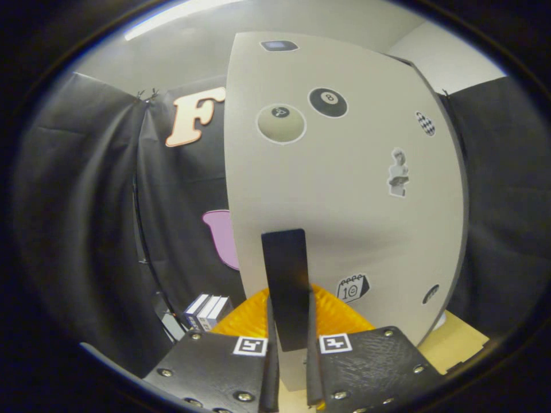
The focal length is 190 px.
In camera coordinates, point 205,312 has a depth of 18 in.
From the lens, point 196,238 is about 27 in away.
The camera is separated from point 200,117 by 27 in.
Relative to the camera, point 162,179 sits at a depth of 28 in.
